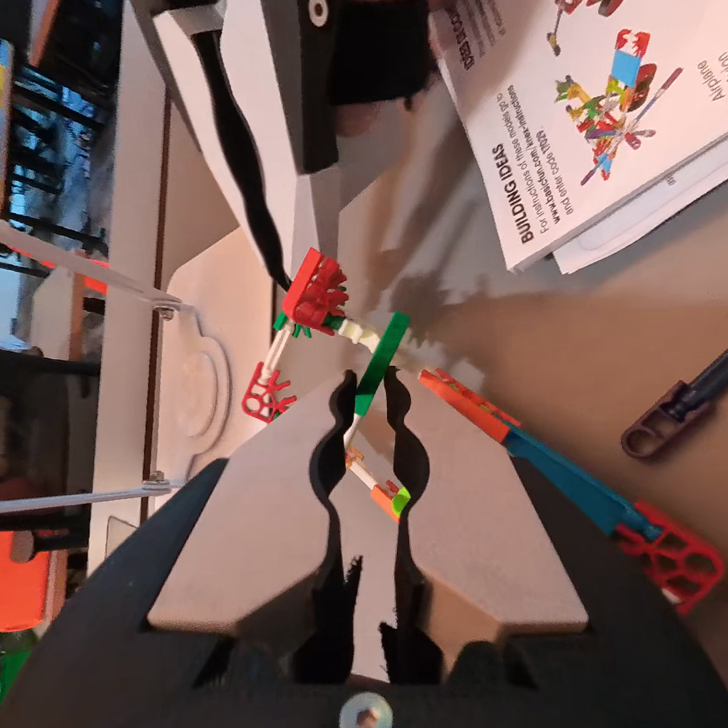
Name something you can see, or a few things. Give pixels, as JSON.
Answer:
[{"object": "green connector", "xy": [379, 360]}]

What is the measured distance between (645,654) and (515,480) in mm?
36

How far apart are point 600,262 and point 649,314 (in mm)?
24

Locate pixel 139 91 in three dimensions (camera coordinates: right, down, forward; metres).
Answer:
(-0.248, -0.293, 0.534)

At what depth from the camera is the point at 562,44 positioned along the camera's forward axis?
14.6cm

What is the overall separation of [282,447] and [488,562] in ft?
0.164

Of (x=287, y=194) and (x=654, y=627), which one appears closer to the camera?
(x=654, y=627)

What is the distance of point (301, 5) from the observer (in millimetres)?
109

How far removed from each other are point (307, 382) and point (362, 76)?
0.147m

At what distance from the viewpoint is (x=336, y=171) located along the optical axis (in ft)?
0.478

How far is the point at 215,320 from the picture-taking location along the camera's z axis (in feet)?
1.068

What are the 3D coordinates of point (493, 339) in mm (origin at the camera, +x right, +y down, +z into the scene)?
(50, -7, 167)

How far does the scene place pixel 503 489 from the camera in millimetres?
83

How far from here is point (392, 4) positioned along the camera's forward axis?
0.423ft

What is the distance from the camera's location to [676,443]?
0.394 feet

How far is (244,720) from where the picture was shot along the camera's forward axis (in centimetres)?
4.4

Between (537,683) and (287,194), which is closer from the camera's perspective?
(537,683)
